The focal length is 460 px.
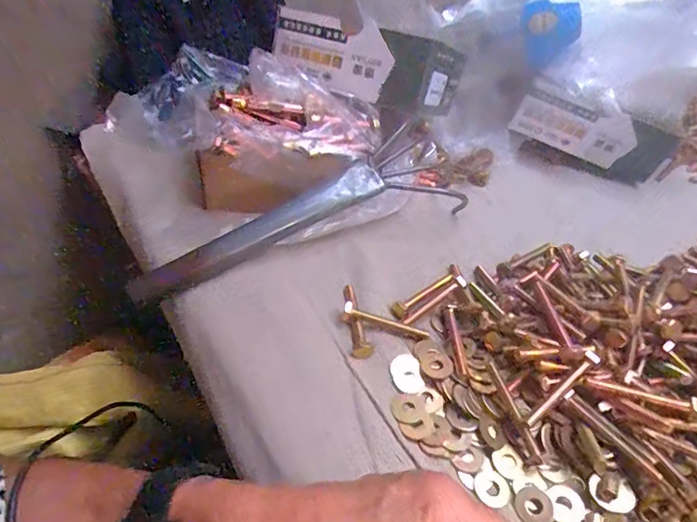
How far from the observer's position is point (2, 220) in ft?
0.878

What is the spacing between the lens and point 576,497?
26.9 cm

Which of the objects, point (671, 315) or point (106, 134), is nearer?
point (671, 315)

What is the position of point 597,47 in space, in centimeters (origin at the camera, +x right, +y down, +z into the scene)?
(24.5, -21.0, 45.5)

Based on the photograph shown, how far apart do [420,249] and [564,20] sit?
0.875ft

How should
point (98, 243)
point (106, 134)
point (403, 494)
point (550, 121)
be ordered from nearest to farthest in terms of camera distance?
1. point (403, 494)
2. point (98, 243)
3. point (106, 134)
4. point (550, 121)

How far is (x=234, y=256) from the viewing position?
0.358m

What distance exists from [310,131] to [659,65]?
0.351 metres

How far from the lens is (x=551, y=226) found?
484 millimetres

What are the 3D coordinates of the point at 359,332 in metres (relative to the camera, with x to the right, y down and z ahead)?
(0.008, 0.052, 0.336)

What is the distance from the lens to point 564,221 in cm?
48.9

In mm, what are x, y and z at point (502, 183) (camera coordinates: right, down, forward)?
(165, -83, 497)

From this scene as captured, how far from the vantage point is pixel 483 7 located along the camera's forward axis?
1.653 feet

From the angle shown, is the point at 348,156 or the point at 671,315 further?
the point at 348,156

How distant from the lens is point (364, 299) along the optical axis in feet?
1.215

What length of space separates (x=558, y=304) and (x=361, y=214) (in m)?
0.173

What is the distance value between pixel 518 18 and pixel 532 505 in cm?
43.3

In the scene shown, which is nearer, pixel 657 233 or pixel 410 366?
pixel 410 366

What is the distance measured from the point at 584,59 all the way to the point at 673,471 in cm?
37.8

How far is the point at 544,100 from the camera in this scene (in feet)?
1.629

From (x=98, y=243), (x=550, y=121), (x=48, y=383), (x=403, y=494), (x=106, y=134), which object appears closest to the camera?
(x=403, y=494)

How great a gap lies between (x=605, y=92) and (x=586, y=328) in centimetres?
28.4

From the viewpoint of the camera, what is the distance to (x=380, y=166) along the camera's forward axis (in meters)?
0.398
